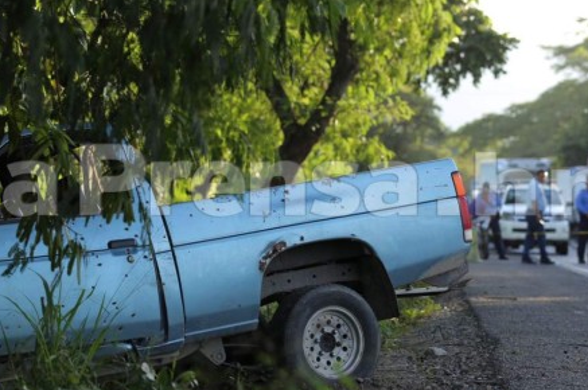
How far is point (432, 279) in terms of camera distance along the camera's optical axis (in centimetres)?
835

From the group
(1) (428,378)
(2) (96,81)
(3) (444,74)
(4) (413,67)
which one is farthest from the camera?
(3) (444,74)

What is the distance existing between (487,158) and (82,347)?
42177 mm

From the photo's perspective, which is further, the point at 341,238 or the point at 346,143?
the point at 346,143

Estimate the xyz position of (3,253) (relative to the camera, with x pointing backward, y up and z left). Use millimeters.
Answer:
(-6899, -331, 1641)

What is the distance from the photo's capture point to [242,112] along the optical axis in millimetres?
16860

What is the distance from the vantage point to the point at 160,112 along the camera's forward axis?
5.37 m

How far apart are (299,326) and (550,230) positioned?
23.6m

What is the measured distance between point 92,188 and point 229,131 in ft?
17.6

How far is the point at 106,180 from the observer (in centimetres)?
606

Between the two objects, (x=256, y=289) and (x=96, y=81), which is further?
(x=256, y=289)

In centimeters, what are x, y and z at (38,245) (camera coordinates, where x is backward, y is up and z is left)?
(-694, -29, 145)

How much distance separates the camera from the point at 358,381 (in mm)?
7932

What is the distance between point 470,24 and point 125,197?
22004 mm

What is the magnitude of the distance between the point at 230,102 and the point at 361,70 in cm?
312

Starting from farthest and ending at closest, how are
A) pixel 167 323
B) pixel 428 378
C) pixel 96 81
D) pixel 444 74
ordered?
pixel 444 74 > pixel 428 378 > pixel 167 323 > pixel 96 81

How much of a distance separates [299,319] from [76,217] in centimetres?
188

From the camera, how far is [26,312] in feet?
22.5

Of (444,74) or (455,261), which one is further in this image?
(444,74)

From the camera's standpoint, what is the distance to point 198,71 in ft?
17.2

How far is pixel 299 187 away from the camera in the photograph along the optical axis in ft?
25.7

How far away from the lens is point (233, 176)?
28.0 ft

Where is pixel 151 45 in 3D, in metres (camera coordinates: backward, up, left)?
(-5.10, 0.63, 0.60)
